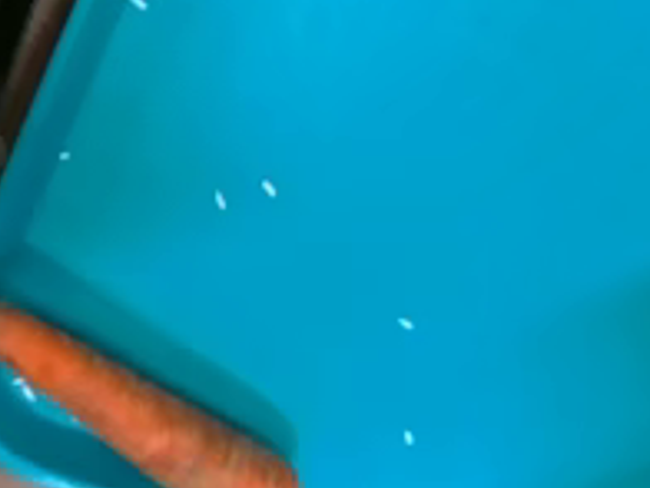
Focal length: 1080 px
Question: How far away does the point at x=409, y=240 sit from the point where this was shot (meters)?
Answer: 0.350 m

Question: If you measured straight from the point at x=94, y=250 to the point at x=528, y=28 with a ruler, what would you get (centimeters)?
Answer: 15.1 cm

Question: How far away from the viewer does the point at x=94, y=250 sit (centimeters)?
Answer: 32.5 cm

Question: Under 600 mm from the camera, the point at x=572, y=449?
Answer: yes

